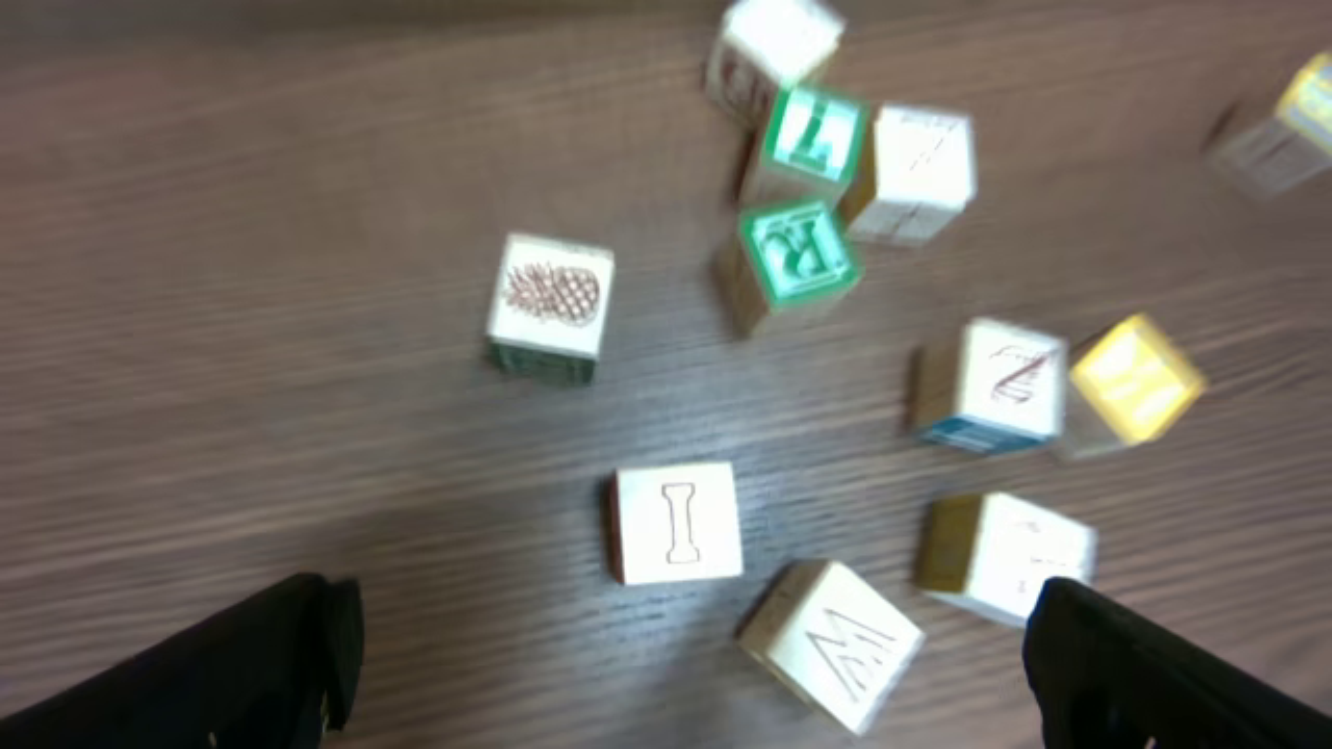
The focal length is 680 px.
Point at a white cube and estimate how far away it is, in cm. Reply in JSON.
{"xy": [673, 502], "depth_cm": 17.4}
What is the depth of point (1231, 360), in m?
0.247
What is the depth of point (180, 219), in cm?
20.7
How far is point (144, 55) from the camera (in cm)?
22.0
